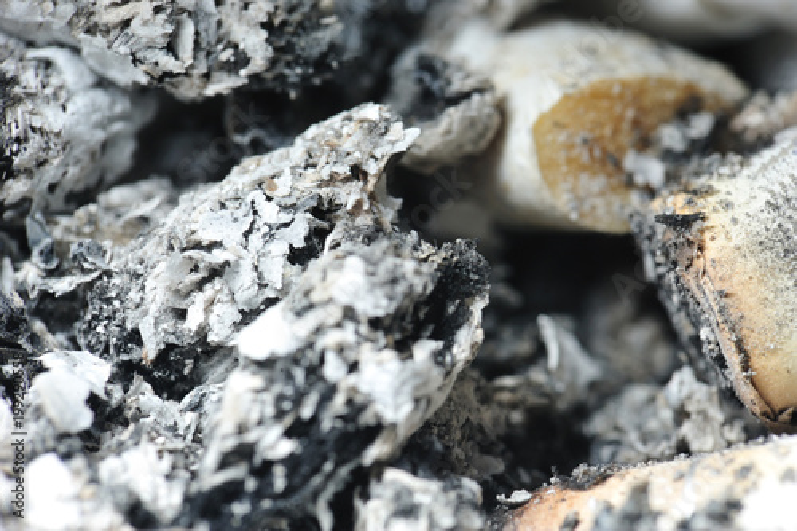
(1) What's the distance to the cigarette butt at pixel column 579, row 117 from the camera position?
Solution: Looks like 46 millimeters.
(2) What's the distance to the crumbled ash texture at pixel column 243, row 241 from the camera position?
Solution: Looks like 40 millimeters.
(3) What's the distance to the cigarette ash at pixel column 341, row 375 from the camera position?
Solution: Looks like 36 millimeters.
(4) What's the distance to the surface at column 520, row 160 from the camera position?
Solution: Looks like 47 millimeters.
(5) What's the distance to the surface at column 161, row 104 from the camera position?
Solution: Looks like 48 millimeters.
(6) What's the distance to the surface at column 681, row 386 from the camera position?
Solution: Looks like 46 millimeters.
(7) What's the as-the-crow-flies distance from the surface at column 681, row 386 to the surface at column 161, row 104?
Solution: 25 millimeters or so.
